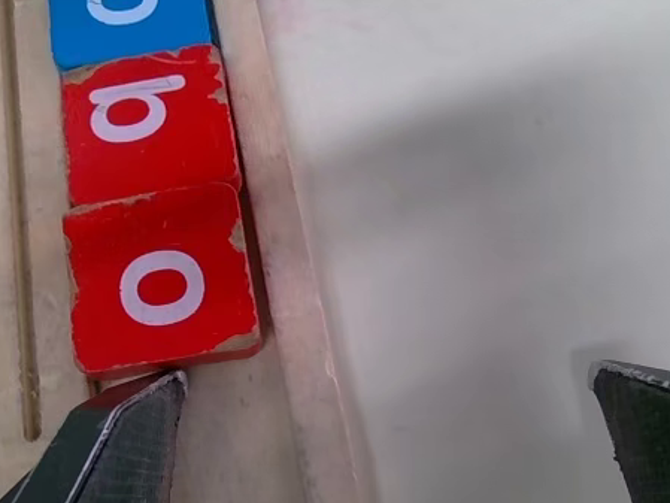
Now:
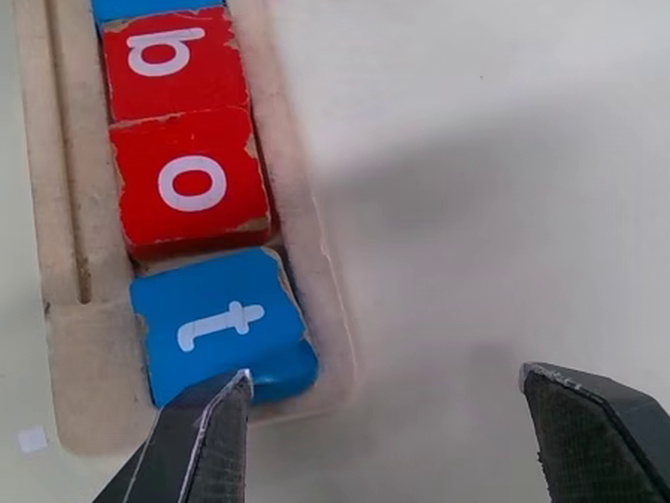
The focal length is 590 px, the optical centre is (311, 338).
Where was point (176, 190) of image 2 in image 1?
[142, 297]
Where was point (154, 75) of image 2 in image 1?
[121, 141]
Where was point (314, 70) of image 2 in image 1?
[327, 118]
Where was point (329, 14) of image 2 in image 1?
[348, 41]
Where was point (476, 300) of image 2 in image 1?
[529, 429]
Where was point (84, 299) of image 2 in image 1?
[32, 433]
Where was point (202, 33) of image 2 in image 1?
[182, 82]
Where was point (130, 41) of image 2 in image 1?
[94, 95]
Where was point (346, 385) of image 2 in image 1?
out of view
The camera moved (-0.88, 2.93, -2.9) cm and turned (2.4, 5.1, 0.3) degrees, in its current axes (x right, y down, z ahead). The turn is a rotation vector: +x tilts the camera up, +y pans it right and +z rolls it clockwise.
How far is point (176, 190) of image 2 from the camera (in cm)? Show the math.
Match in image 1: (142, 297)
Lens distortion: small
Corrected for the turn = (142, 297) rotated by (-2.4, -5.1, -0.3) degrees = (84, 322)
Disparity in y = 322 - 190 = 132 px
Pixels from centre = 322 - 338 = -16 px
Depth = (focal length · move down - pixels from centre · move ahead) / disparity = (590 · 2.93 - (-16) · (-2.9)) / 132 = (1728.7 - 46.4) / 132 = 1682.3 / 132 = 12.7 cm
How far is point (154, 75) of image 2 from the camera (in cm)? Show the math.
Match in image 1: (121, 141)
Lens distortion: small
Corrected for the turn = (121, 141) rotated by (-2.4, -5.1, -0.3) degrees = (63, 163)
Disparity in x = 63 - 154 = -91 px
Pixels from centre = 63 - 311 = -248 px
Depth = (focal length · move right - pixels from centre · move ahead) / disparity = (590 · (-0.88) - (-248) · (-2.9)) / (-91) = (-519.2 - 719.2) / (-91) = -1238.4 / (-91) = 13.6 cm
